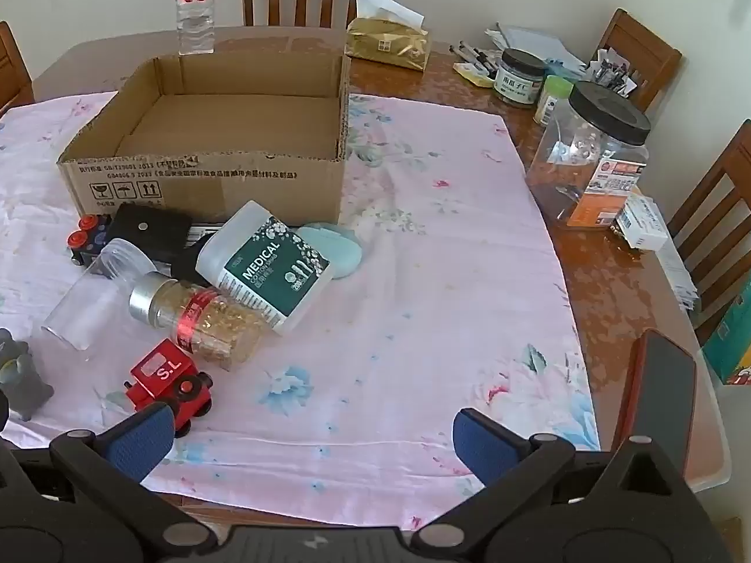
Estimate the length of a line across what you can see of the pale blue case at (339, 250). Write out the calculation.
Actual size ≈ 5.2 cm
Edge pixels: (316, 222), (355, 270)
Apparent size = √((355 − 316)² + (270 − 222)²) = 62 px
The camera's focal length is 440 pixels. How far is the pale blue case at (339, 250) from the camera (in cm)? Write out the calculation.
Depth = focal length × actual size / apparent size = 440 × 5.2 / 62 = 36.9 cm
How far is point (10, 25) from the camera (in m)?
1.094
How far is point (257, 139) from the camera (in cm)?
43.4
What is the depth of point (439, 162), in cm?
45.0
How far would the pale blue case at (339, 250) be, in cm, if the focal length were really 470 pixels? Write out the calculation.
Depth = focal length × actual size / apparent size = 470 × 5.2 / 62 = 39.4 cm
